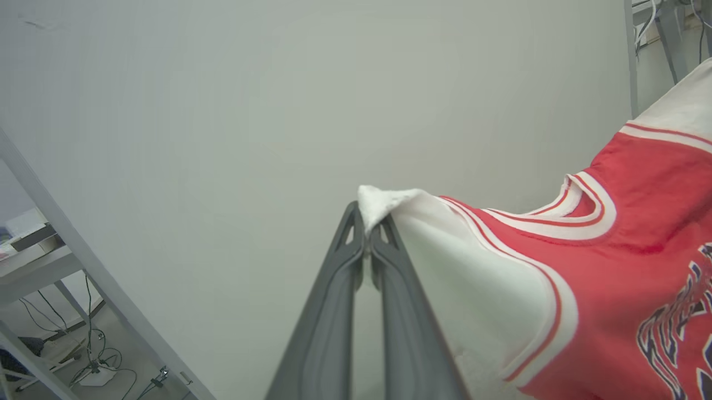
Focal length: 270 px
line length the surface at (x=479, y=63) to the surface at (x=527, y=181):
10 in.
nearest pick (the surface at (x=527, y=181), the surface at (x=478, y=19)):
The surface at (x=478, y=19).
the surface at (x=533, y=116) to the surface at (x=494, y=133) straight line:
4 in.
